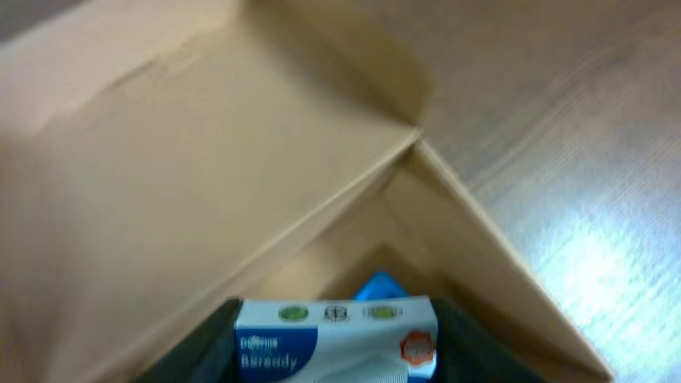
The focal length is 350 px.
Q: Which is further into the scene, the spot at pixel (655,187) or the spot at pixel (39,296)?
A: The spot at pixel (655,187).
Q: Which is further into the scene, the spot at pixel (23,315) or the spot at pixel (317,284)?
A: The spot at pixel (317,284).
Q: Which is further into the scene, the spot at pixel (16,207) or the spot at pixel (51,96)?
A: The spot at pixel (51,96).
